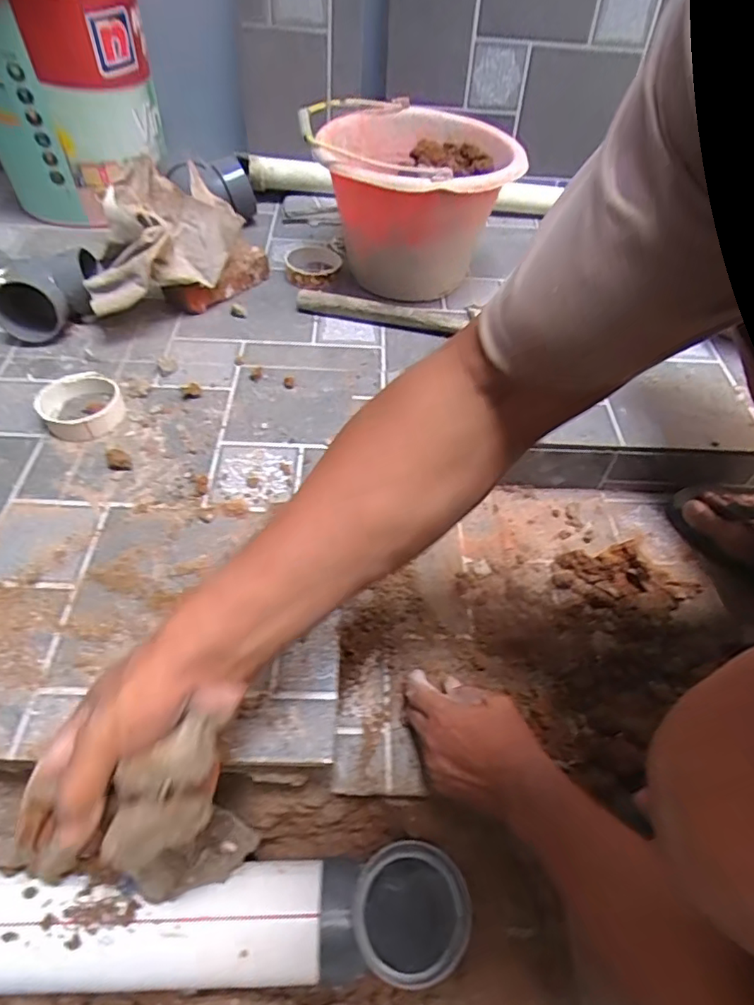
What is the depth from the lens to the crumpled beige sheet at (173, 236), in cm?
73.3
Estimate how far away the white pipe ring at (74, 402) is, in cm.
65.6
